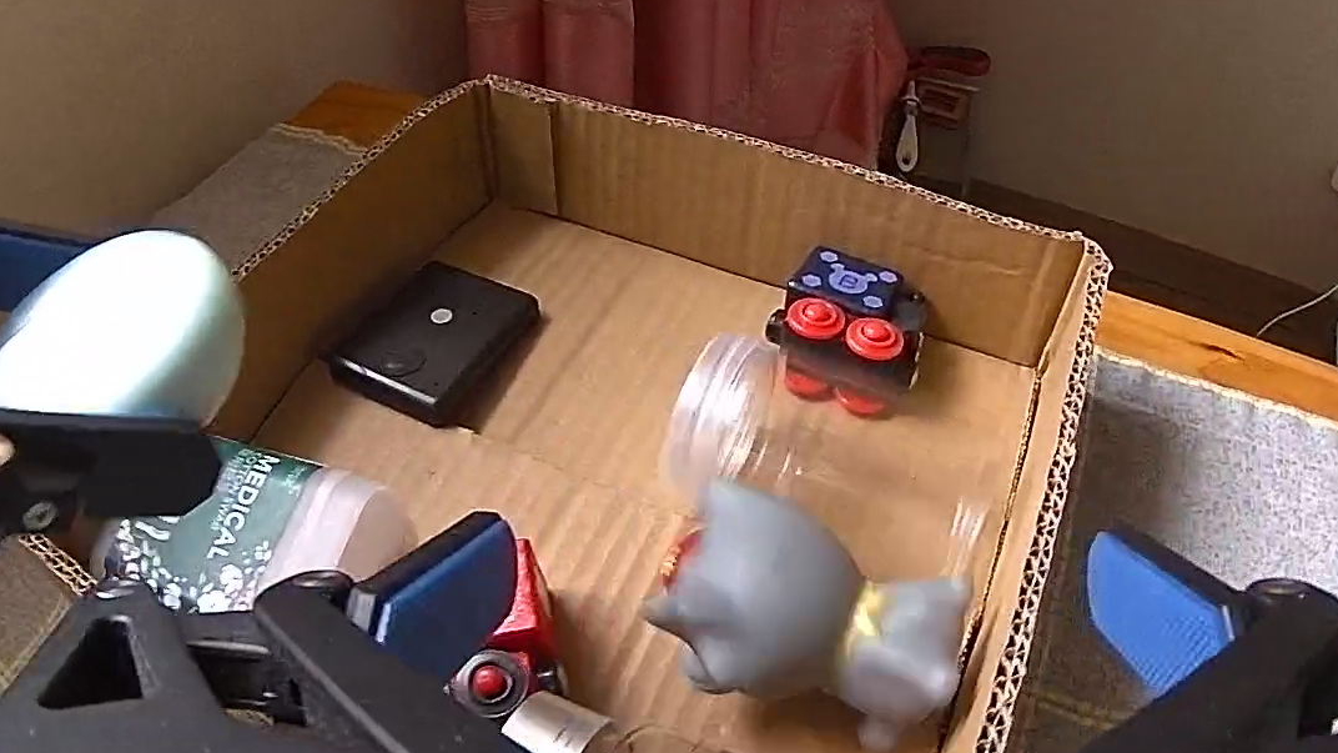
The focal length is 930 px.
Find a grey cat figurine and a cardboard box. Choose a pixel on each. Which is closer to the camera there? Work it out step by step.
Grey cat figurine: at (771, 610), depth ≈ 21.4 cm
Cardboard box: at (653, 237), depth ≈ 37.5 cm
Compare the depths: 21.4 < 37.5
Closer: grey cat figurine
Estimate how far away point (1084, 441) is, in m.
0.340
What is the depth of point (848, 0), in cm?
87.7
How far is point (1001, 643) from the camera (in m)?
0.198
